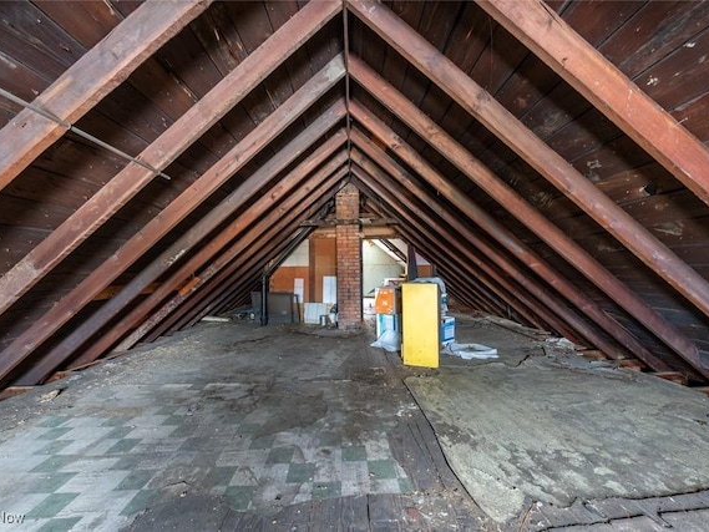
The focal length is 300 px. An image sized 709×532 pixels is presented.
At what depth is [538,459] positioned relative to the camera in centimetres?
173

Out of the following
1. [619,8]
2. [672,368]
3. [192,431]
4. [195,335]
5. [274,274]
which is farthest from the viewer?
[274,274]

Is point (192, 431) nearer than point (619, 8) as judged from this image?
No

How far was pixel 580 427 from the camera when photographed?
2.07 m

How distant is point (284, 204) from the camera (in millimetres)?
3816

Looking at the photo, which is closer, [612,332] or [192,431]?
[192,431]

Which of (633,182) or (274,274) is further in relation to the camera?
(274,274)

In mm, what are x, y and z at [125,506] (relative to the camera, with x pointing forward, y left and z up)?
(1414, 1083, -1136)

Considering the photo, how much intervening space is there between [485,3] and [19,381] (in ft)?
15.2

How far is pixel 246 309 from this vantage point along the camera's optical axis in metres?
7.44

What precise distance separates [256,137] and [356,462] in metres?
2.22

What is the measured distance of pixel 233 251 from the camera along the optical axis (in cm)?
369

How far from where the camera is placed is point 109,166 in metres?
1.70

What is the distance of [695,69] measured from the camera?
1053 millimetres

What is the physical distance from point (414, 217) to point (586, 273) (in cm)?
243

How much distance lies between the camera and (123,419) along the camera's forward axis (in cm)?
227

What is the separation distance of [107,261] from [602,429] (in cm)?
376

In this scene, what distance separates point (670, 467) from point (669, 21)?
214 cm

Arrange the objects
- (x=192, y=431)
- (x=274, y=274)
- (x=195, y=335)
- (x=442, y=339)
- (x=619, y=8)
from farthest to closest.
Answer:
(x=274, y=274) > (x=195, y=335) > (x=442, y=339) > (x=192, y=431) > (x=619, y=8)

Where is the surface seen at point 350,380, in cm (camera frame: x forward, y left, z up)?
(296, 4, -113)

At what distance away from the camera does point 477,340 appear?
4.55 metres

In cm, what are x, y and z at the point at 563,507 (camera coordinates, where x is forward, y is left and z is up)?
(137, -96, -110)

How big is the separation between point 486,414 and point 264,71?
269cm
